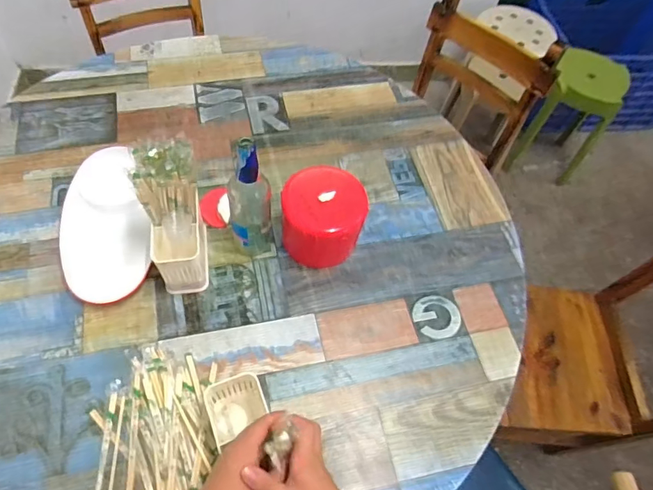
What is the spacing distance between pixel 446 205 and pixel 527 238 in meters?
1.135

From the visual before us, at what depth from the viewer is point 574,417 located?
112.0 cm

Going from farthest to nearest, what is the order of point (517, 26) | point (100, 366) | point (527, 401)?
point (517, 26) → point (527, 401) → point (100, 366)

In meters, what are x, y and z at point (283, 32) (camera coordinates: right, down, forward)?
(-0.185, -0.885, 1.888)

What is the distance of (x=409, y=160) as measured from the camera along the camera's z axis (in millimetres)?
1022

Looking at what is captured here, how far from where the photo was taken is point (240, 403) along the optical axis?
70.7 centimetres

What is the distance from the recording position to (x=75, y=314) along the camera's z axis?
2.522ft

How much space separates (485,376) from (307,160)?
1.818ft

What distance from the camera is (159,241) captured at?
0.728 m

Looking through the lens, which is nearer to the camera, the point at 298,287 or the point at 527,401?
the point at 298,287

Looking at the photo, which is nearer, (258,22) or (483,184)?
(483,184)

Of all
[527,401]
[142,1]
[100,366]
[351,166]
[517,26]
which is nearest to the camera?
[100,366]

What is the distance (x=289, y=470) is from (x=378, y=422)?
0.847 ft

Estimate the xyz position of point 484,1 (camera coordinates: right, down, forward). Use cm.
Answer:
(62.3, -96.6, 185.0)

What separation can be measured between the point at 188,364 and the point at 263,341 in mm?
129

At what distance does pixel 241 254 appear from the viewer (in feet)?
2.822

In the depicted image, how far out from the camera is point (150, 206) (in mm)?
681

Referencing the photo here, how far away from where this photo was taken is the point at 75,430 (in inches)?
26.97

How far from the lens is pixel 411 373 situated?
791 mm

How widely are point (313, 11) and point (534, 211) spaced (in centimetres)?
124.3

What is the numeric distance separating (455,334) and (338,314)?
213 millimetres

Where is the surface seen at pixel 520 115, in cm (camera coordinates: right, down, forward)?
(53.4, -35.9, 130.1)

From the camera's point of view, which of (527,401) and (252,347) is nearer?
(252,347)
